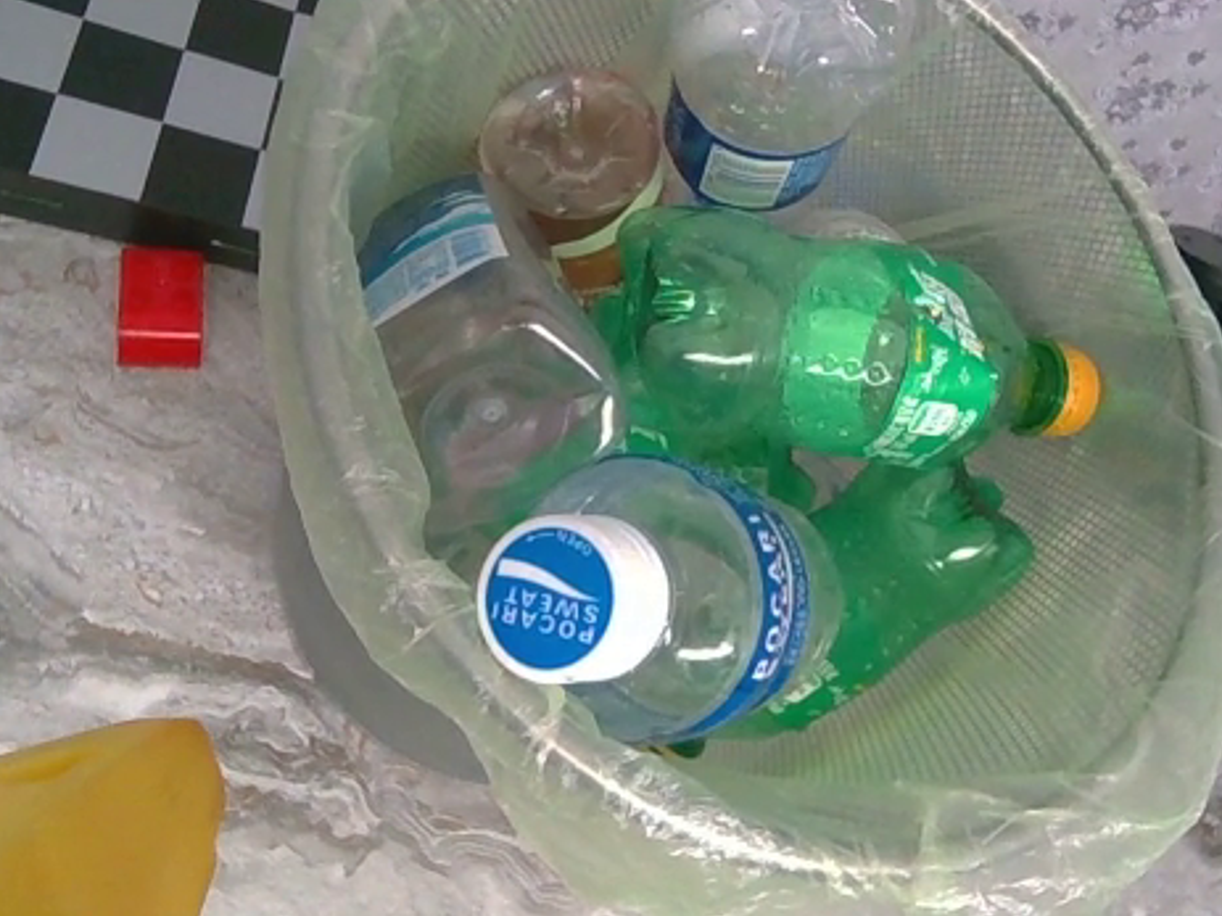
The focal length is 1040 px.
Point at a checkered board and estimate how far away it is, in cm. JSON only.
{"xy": [85, 14], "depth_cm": 44.1}
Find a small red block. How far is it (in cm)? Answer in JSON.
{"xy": [162, 283], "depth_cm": 43.9}
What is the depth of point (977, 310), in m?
0.297
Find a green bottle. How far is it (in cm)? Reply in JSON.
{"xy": [848, 349], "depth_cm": 27.2}
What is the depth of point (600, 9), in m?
0.295
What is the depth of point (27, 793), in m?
0.075
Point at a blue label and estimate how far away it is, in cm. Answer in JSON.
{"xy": [550, 595], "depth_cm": 18.3}
